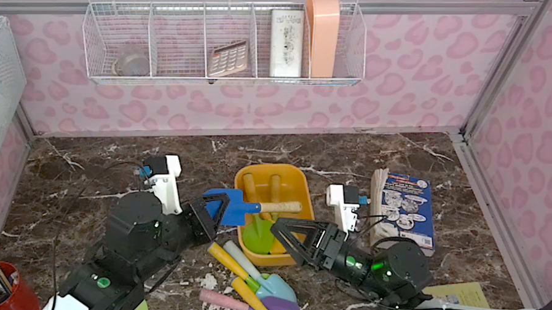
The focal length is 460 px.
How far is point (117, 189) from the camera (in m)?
1.122
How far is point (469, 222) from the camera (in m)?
1.055
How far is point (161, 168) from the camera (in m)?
0.677
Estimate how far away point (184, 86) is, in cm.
116.5
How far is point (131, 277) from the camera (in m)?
0.573
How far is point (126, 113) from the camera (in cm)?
123.4
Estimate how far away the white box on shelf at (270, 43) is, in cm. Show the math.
Edge pixels: (270, 77), (271, 9)
Actual size ~ 13.8 cm
Apparent size = sqrt((271 - 270)**2 + (77 - 9)**2) = 68 px
Depth = focal length * actual size / apparent size = 460 * 13.8 / 68 = 93.4 cm
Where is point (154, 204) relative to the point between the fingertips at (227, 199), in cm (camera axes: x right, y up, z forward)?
-9.1, 0.4, -16.7
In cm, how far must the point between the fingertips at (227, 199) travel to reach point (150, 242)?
19.6
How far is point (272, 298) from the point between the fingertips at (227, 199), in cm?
28.4
